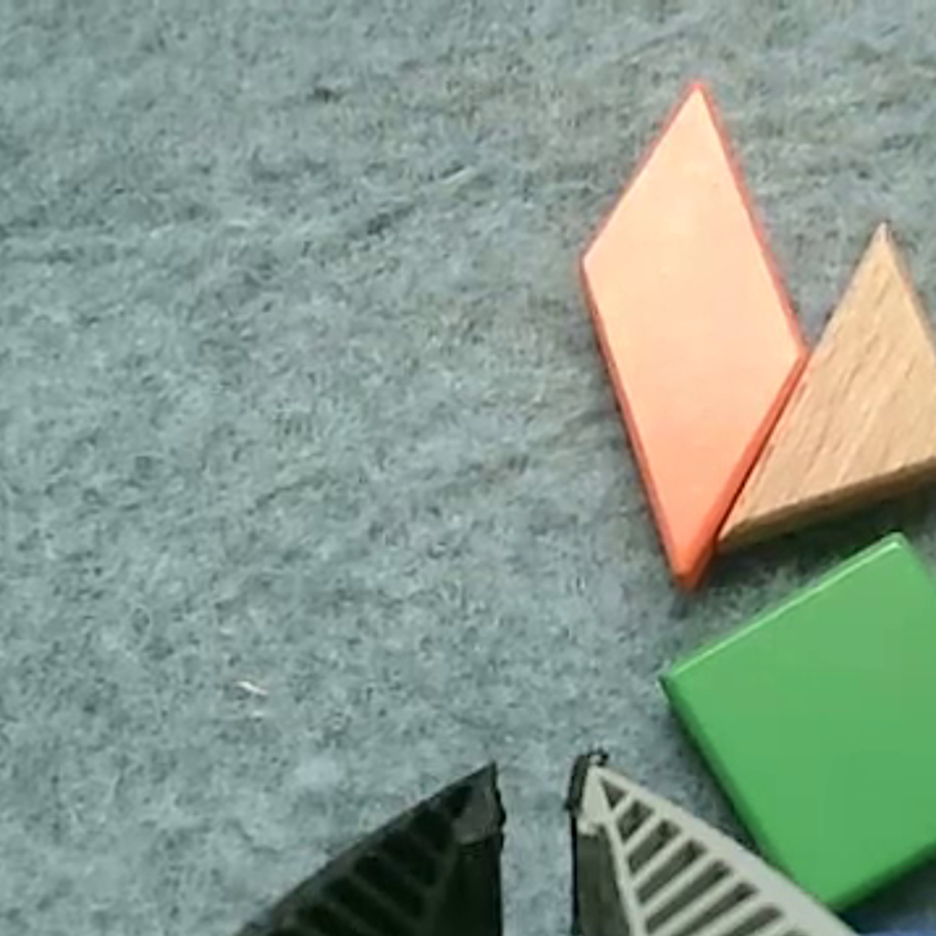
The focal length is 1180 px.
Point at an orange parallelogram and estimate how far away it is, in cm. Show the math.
Pixel: (690, 313)
Edge pixels: (609, 362), (789, 306)
Span in pixels = sqrt((789 - 609)**2 + (362 - 306)**2) = 189 px
True span ~ 2.5 cm
Distance = focal length * true span / span in pixels = 1180 * 2.5 / 189 = 15.6 cm
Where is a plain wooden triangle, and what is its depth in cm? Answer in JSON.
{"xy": [871, 426], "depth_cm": 14.9}
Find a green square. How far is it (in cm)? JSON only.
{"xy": [866, 735], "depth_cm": 14.0}
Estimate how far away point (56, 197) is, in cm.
19.7
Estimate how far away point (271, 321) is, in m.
0.182
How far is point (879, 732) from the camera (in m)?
0.140
